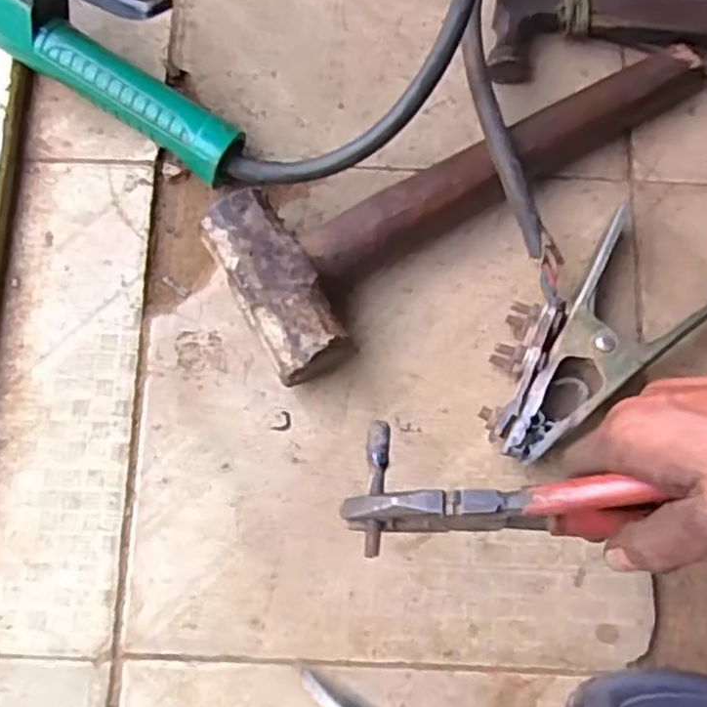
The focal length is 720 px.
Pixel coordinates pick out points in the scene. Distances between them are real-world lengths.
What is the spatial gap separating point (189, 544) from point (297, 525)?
0.06 metres

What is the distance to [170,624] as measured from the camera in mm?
391

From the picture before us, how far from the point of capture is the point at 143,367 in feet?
1.40

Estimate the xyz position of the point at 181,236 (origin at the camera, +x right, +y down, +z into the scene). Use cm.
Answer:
(-11.0, -7.4, 45.7)

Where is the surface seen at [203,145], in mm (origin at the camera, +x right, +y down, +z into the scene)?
(-90, -125, 435)

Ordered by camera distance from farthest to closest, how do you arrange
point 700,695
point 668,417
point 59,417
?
1. point 59,417
2. point 700,695
3. point 668,417

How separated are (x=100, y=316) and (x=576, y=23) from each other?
1.158 feet

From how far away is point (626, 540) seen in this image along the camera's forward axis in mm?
308

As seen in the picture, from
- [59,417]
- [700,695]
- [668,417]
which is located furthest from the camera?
[59,417]

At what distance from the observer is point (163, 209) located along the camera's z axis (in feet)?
1.51

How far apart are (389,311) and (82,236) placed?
0.20m

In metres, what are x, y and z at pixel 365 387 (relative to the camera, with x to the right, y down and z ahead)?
(0.007, 0.020, 0.432)

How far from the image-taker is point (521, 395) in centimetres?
40.5

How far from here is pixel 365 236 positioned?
41.8cm

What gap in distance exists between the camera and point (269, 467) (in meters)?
0.41

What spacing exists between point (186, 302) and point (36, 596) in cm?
19.0

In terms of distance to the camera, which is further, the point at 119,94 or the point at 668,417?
the point at 119,94

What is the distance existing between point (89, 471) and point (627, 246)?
0.35 m

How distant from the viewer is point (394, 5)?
503 millimetres

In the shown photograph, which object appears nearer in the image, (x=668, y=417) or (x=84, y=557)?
(x=668, y=417)

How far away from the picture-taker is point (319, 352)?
0.39 metres

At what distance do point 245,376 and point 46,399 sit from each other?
119 mm
